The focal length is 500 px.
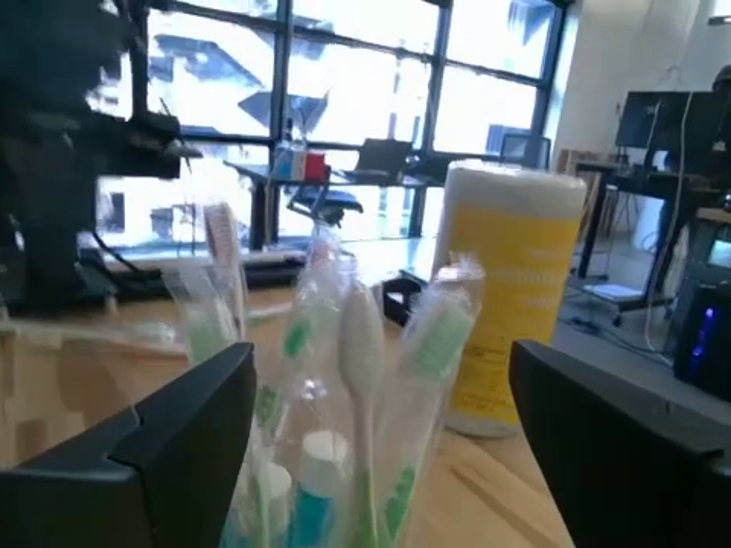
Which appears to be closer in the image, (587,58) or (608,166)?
(608,166)

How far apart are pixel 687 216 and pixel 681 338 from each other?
31.25 inches

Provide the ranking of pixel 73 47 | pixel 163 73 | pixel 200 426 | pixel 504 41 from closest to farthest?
pixel 200 426 < pixel 73 47 < pixel 163 73 < pixel 504 41

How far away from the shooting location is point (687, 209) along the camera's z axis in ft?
9.612

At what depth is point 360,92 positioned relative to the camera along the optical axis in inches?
152.87

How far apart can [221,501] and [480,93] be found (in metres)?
4.893

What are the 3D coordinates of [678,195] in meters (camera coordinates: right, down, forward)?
(1.798, -0.451, 2.897)

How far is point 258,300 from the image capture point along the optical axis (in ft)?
2.073

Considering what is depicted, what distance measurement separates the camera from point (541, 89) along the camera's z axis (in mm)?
4903

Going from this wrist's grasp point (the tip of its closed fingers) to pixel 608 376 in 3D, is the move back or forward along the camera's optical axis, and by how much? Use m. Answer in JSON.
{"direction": "back", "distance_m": 0.023}

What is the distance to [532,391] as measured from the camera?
9.8 cm

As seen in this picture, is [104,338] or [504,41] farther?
[504,41]

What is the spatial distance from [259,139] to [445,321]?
11.807 feet

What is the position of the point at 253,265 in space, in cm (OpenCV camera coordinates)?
(-16.4, -1.2, 71.8)

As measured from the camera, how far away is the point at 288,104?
359.8 centimetres

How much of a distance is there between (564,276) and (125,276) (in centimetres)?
49.8

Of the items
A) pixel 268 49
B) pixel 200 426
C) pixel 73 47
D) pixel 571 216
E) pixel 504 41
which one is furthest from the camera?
pixel 504 41

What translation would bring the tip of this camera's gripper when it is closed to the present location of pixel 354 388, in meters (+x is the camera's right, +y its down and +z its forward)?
(-0.010, 0.022, 0.064)

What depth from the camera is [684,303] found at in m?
2.688

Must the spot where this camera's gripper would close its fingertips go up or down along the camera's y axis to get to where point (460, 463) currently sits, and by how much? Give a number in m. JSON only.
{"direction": "down", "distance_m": 0.123}

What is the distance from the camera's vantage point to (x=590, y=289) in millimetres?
3350

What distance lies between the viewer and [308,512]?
0.181 metres

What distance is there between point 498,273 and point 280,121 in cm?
347.9

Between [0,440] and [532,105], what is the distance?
5289mm

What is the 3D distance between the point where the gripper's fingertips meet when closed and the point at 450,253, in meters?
0.281

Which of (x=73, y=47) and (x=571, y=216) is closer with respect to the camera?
(x=73, y=47)

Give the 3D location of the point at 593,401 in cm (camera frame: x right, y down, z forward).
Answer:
(3.6, 2.0, 7.8)
